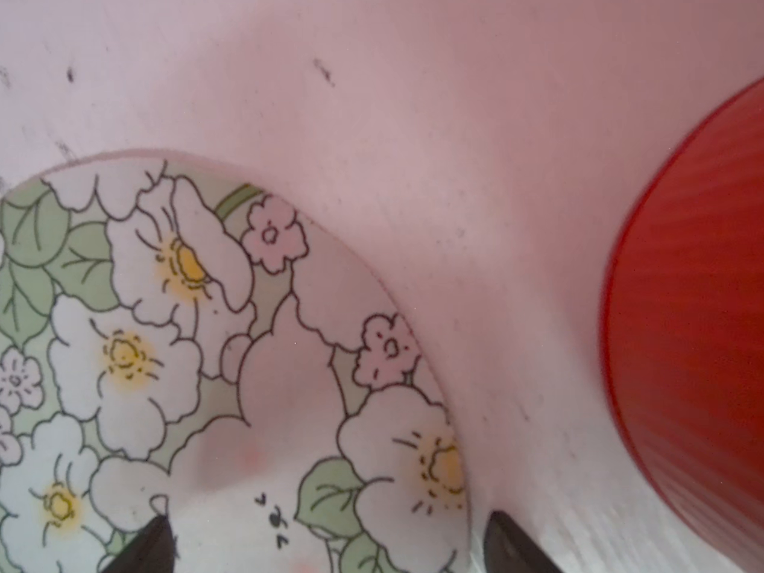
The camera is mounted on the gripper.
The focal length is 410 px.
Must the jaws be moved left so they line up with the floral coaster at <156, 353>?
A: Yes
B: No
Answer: A: Yes
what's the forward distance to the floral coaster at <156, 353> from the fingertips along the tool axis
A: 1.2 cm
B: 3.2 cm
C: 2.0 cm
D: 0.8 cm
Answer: B: 3.2 cm
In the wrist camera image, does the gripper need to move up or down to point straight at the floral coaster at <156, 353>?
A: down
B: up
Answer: B: up
